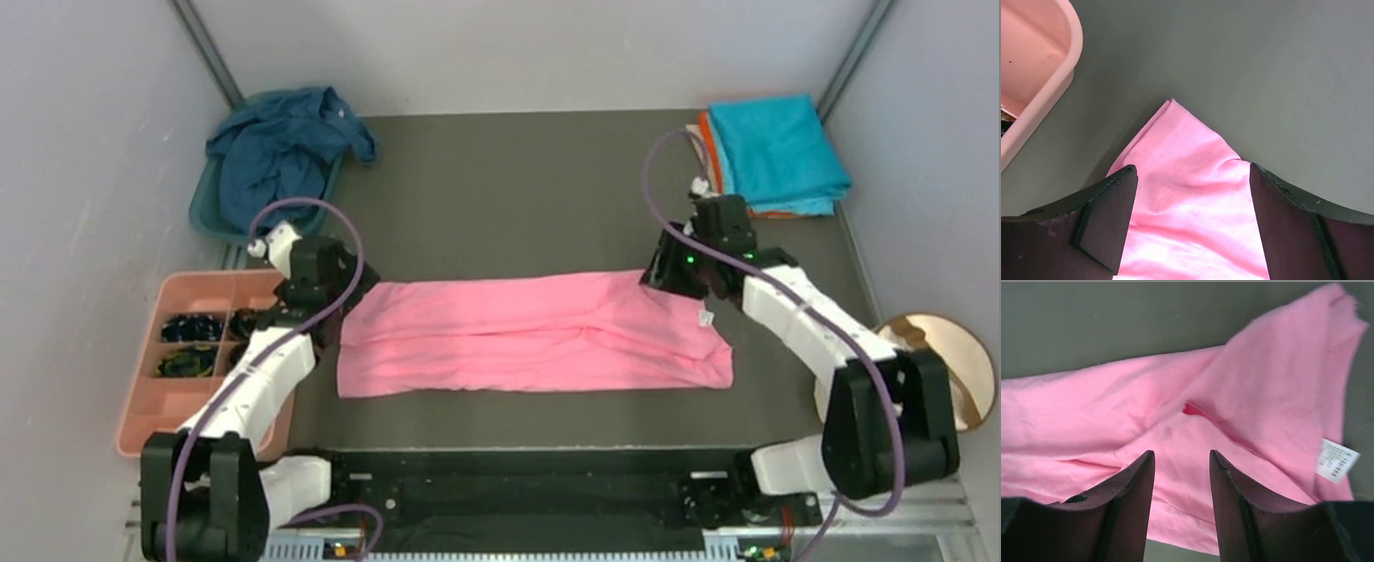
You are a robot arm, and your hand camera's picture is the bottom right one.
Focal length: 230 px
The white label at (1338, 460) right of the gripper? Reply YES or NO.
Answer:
YES
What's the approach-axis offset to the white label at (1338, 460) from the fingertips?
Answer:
roughly 0.014 m
